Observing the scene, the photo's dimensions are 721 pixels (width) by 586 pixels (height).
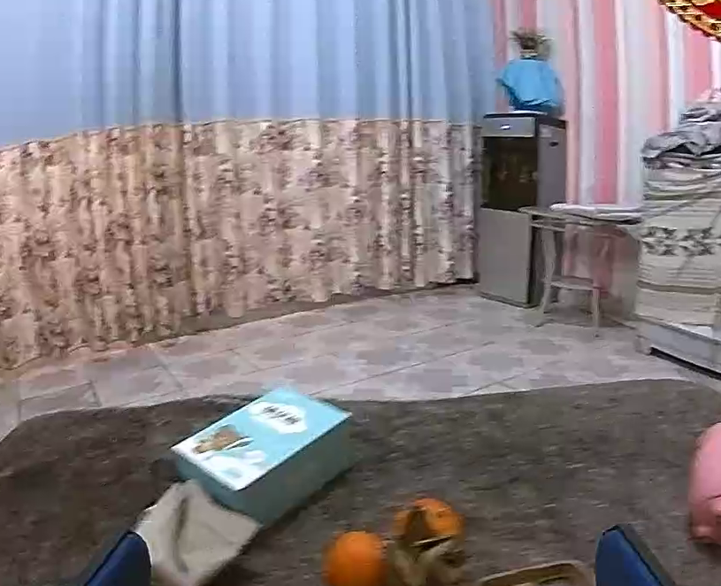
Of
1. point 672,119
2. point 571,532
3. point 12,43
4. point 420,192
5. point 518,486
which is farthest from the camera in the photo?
point 420,192

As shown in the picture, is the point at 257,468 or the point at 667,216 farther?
the point at 667,216

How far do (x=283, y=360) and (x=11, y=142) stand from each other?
1.445m

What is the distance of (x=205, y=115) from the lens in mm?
2284

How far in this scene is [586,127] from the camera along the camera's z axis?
2.690 m

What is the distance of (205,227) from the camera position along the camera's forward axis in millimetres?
2410

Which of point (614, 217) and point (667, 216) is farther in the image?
point (614, 217)

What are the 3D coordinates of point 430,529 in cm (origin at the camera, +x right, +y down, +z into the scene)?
(3.9, 13.0, 28.1)

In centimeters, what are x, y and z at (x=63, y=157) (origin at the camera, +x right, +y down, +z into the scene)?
(-119.7, -59.5, 195.4)

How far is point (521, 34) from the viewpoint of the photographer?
2746mm

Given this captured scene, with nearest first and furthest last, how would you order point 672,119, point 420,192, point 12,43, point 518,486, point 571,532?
point 571,532, point 518,486, point 12,43, point 672,119, point 420,192

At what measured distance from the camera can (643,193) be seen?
2016mm

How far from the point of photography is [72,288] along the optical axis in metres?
2.079

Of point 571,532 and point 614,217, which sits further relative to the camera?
point 614,217

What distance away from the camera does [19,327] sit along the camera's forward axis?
6.464ft

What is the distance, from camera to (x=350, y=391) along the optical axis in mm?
1799

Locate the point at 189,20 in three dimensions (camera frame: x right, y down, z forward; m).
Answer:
(-0.745, -1.233, 2.139)

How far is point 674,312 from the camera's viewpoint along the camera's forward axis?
1943 millimetres

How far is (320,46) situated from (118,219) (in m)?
1.252

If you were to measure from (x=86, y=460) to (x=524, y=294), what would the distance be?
2.660 meters

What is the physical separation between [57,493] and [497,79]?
2984mm

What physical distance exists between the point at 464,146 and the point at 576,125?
64.9 centimetres

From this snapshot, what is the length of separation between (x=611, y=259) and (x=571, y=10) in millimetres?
1422
